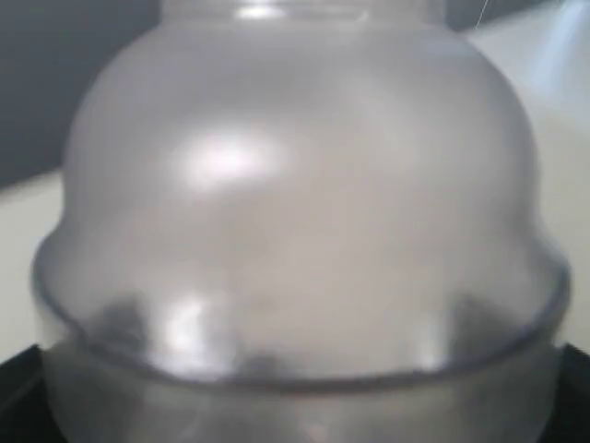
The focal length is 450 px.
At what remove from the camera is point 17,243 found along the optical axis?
479mm

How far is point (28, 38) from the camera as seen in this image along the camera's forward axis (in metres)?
0.701

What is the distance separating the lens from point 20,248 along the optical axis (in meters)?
0.471

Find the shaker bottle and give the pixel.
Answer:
[295,211]

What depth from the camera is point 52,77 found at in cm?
75.2
